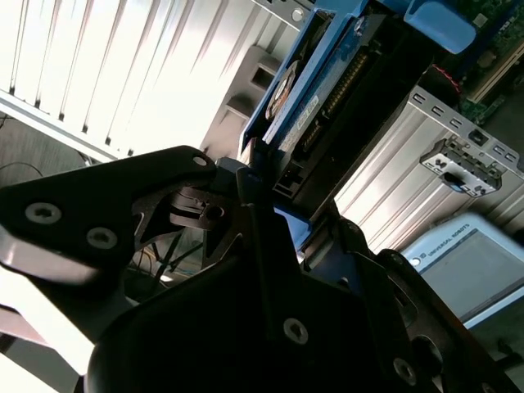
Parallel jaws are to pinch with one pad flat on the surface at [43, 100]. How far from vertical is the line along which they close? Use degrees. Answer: 0 deg
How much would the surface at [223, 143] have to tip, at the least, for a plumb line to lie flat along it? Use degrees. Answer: 87 deg
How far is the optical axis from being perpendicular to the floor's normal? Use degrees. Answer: 61 deg
